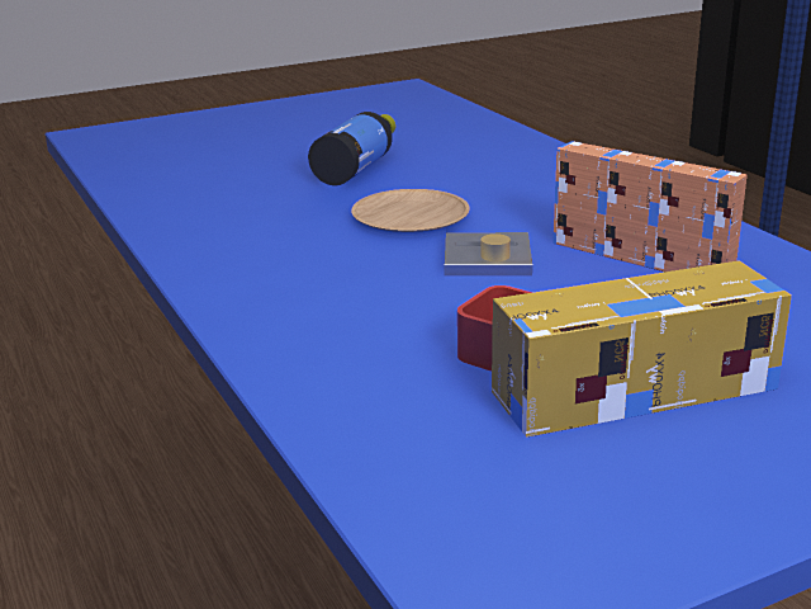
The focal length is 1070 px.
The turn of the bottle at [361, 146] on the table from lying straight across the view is 67°.
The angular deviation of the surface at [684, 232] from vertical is 0°.
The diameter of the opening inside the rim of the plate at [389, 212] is 0.128 m.
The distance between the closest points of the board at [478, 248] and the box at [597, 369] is 0.205 m.
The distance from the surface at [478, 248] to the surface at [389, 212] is 0.168 m.
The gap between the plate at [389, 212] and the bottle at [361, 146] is 0.057 m.
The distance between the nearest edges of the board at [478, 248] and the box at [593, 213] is 0.027 m.
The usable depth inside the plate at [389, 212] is 0.007 m.
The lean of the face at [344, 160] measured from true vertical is 0°.
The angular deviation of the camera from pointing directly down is 64°.
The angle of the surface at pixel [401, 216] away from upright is 90°.
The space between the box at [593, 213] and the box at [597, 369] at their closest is 0.135 m.
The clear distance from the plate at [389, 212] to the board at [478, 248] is 0.024 m.
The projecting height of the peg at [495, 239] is 0.018 m.
